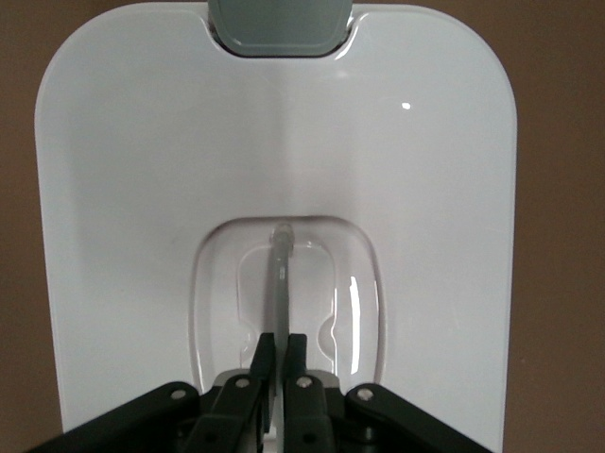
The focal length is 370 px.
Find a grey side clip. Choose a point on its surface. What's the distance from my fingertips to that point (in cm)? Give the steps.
Where the fingertips would meet: pixel (282, 368), depth: about 16.4 cm
Grey side clip: pixel (252, 27), depth: about 16.1 cm
Ahead = object depth - fingertip depth = 16.1 - 16.4 = -0.3 cm
Right of the fingertips: about -1.3 cm
Down from the fingertips: about -15.2 cm
Total distance = sqrt(ahead^2 + right^2 + down^2) = sqrt((-0.3)^2 + (-1.3)^2 + (-15.2)^2) = 15.3 cm
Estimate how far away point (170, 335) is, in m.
0.18
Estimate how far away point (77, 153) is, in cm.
16.9
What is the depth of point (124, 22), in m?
0.16
